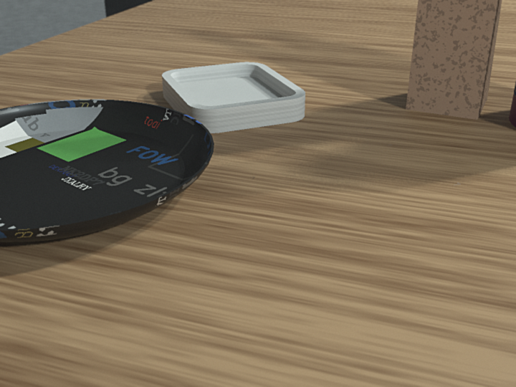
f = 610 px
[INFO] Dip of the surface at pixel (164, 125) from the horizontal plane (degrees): 41 degrees
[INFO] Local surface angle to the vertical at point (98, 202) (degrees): 90 degrees
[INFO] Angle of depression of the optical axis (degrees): 27 degrees
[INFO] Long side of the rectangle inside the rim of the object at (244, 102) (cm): 7 centimetres
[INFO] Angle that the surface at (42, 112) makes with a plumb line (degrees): 41 degrees
